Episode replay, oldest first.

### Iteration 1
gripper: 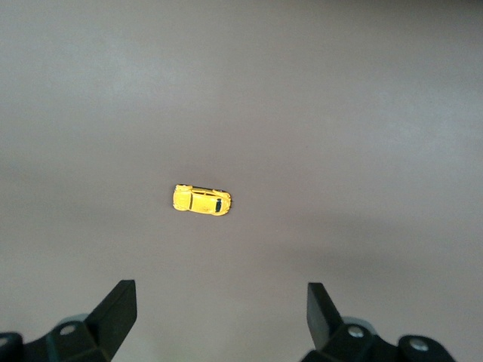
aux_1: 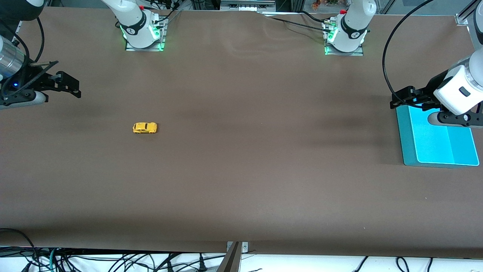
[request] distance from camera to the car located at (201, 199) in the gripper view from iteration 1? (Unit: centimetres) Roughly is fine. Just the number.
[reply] 52

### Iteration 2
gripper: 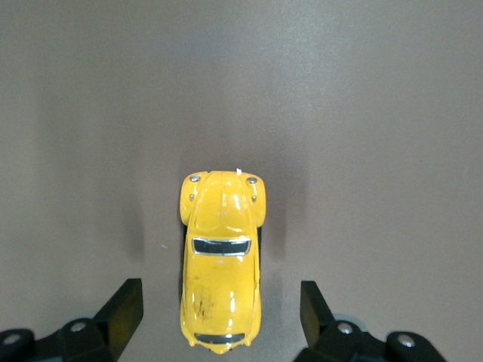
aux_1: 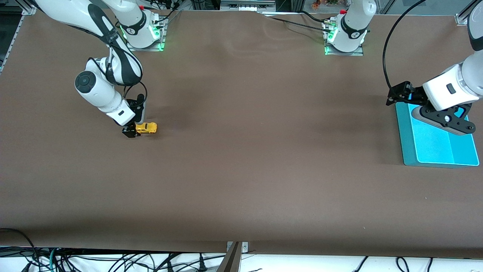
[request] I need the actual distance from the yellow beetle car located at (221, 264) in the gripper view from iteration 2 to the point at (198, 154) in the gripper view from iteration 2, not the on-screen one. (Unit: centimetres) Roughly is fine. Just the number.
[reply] 7
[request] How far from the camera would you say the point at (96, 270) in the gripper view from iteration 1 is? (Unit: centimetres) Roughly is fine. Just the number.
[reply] 59
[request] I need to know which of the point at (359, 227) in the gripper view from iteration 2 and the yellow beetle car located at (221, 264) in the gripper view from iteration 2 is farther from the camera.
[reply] point at (359, 227) in the gripper view from iteration 2
